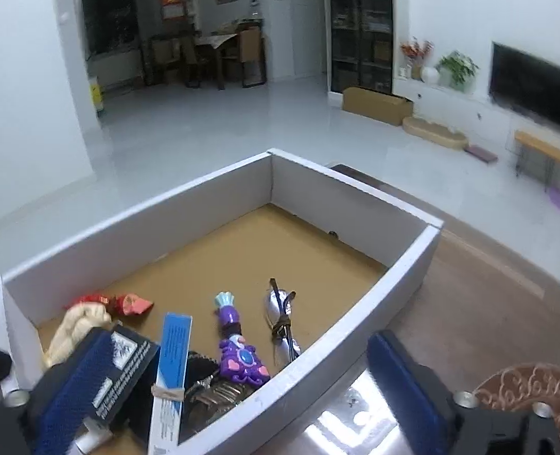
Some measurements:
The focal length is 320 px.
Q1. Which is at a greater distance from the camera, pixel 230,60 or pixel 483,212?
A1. pixel 230,60

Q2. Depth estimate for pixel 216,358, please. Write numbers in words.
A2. twenty-nine centimetres

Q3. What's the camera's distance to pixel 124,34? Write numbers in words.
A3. three hundred ninety-eight centimetres

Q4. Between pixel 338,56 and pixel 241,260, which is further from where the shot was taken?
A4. pixel 338,56

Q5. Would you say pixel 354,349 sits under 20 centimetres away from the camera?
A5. nope

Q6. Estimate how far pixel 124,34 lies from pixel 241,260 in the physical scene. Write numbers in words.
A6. five hundred thirty-six centimetres

